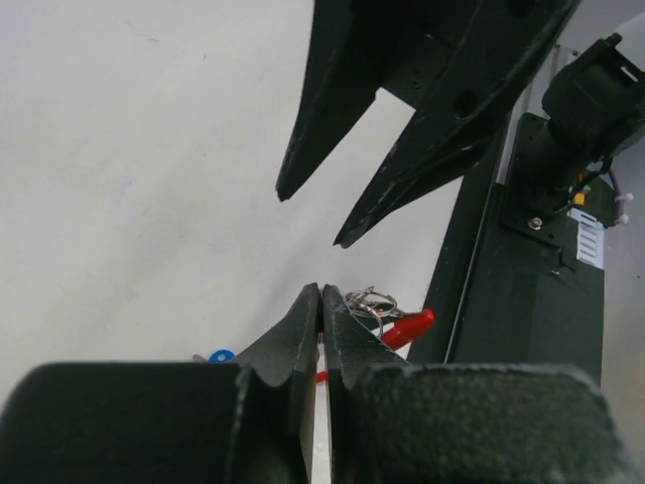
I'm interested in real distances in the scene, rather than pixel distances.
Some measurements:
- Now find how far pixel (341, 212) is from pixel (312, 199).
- 3.1cm
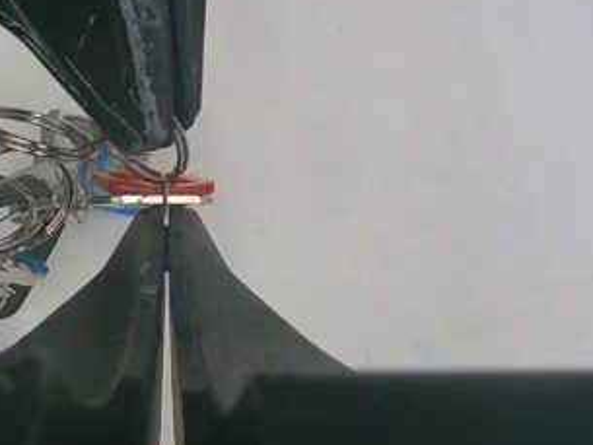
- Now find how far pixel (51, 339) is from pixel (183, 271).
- 2.9cm
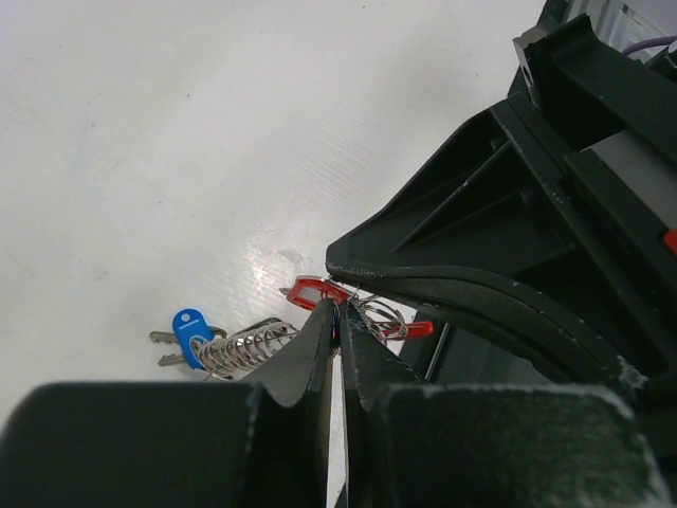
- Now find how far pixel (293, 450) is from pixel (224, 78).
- 37.1cm
